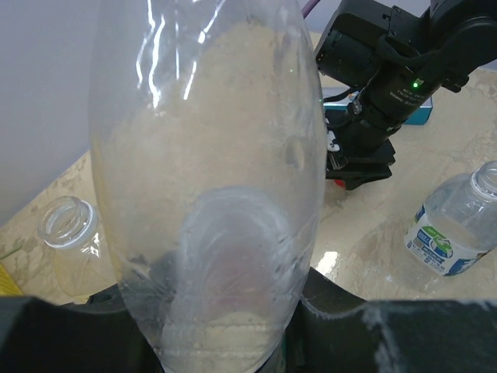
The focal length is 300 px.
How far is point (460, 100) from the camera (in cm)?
51.2
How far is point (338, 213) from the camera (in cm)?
43.6
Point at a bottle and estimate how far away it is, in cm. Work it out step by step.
Position in the image: (70, 228)
Edge pixels: (54, 255), (103, 235)
Size in pixels = sqrt((103 - 54)^2 + (255 - 235)^2) = 53 px
Physical size: about 4.0 cm
Depth = focal length * physical size / size in pixels = 300 * 4.0 / 53 = 22.6 cm
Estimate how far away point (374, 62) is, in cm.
27.2
